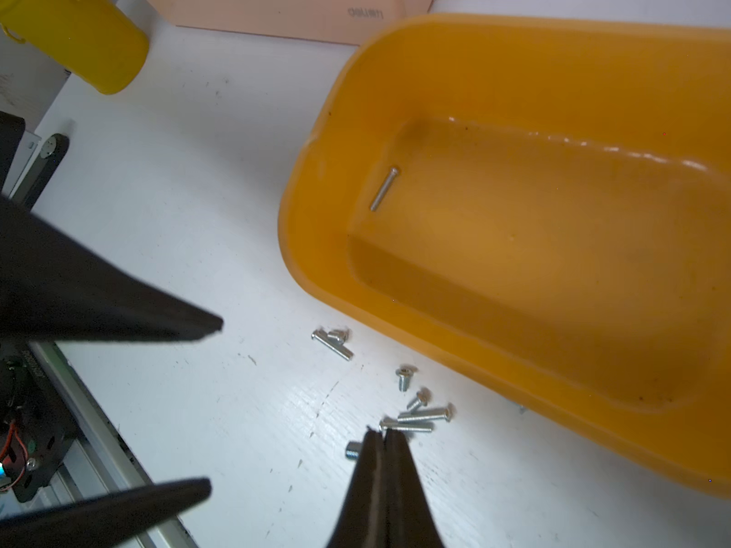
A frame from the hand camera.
Can you tell if the spot at pixel 63,289 is more than 0.03 m away from the camera? Return a boolean.
True
Is it the case that the spot at pixel 39,333 lies farther from the camera than the spot at pixel 317,146? Return a boolean.
False
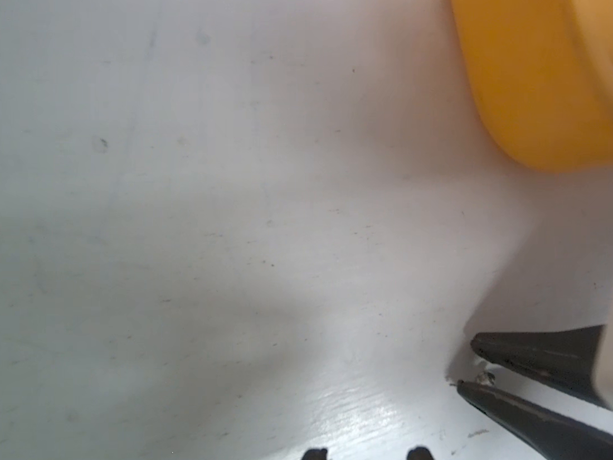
Can you tell if the spot at pixel 612,92 is more than 0.051 m away from the camera? Return a boolean.
True
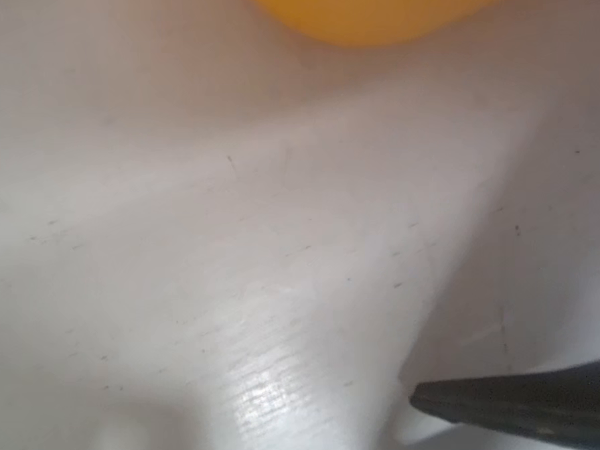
Can you tell if the spot at pixel 591,252 is more than 0.1 m away from the camera? Return a boolean.
True
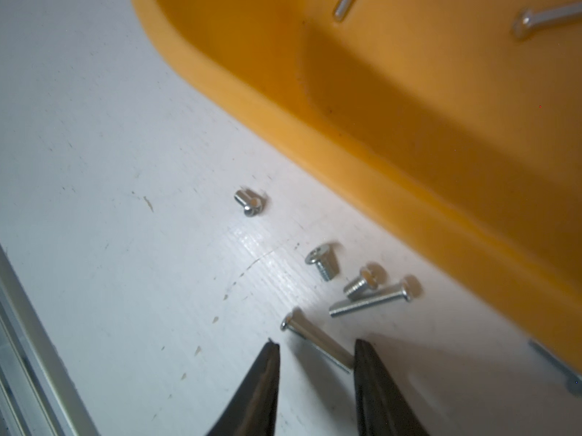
Can you tell if the spot at pixel 66,221 is more than 0.1 m away from the camera? Return a boolean.
True
